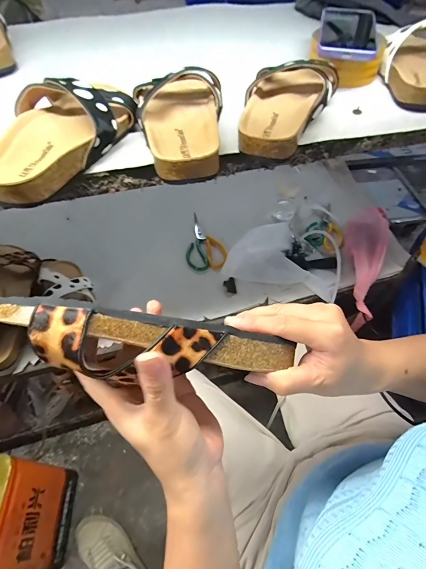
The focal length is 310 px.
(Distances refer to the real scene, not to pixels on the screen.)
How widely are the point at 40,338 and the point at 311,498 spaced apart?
0.332 m

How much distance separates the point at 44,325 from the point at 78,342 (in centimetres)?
2.1

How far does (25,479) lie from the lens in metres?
0.720

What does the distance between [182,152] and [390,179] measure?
5.105 feet

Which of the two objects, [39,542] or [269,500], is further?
[39,542]

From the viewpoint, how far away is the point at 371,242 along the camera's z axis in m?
0.750

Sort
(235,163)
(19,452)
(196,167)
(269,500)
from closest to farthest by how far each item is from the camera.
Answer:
(196,167), (235,163), (269,500), (19,452)

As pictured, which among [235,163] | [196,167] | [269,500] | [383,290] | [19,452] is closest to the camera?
[196,167]

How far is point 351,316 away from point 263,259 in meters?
0.345

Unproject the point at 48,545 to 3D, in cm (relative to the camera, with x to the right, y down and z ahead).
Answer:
(-39.2, 63.1, 76.6)

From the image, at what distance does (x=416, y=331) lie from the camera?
0.822m

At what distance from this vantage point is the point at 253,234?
753 mm

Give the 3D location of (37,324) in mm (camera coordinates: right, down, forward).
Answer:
(-101, 23, 189)

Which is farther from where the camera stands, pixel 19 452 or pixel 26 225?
pixel 19 452

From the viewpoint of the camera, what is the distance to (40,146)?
33.5cm

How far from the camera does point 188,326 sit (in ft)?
0.709

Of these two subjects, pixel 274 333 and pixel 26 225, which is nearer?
pixel 274 333

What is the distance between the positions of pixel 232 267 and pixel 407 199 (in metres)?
1.202

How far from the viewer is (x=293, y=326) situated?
237 millimetres

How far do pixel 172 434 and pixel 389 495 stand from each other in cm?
17.1

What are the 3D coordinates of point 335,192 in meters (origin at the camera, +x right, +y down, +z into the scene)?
(0.367, -0.273, 0.894)

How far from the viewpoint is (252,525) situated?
432 mm

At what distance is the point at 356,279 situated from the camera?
2.329 feet
